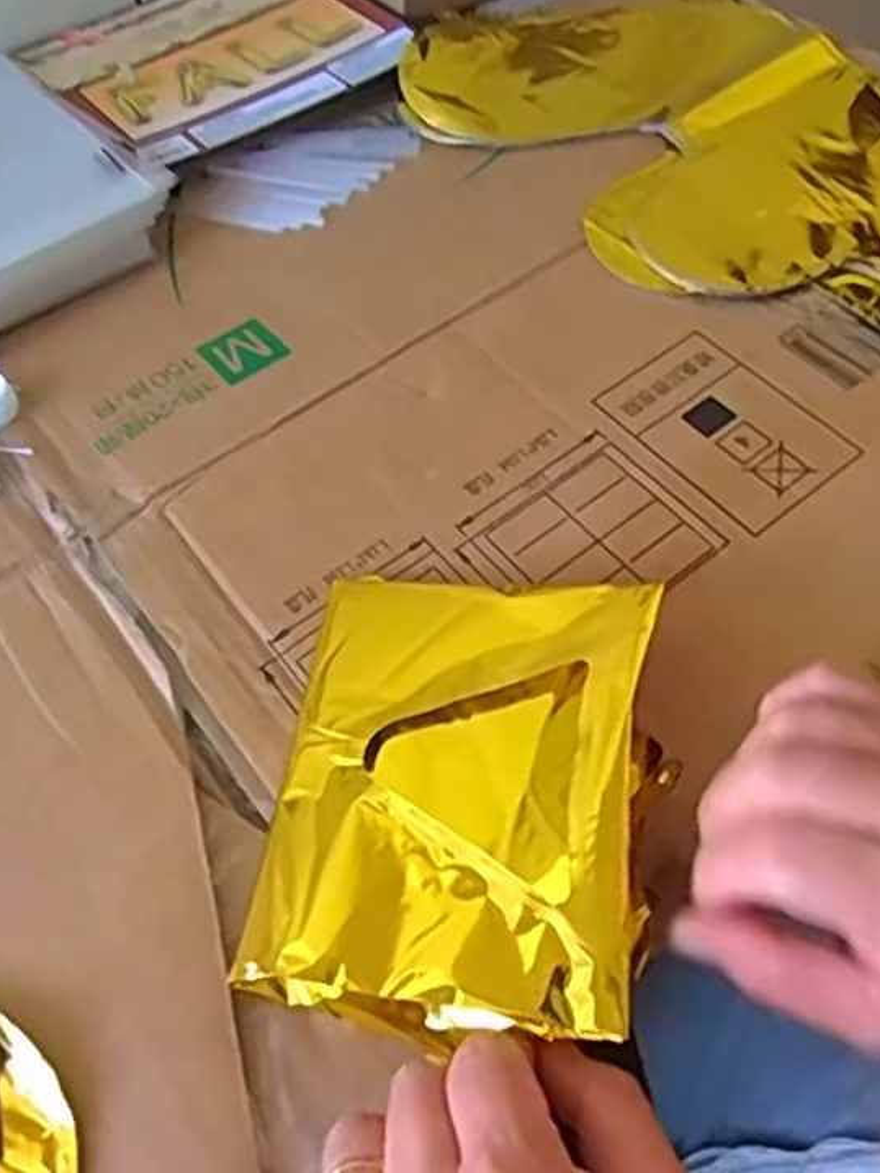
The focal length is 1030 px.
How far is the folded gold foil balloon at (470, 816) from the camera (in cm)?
32.5
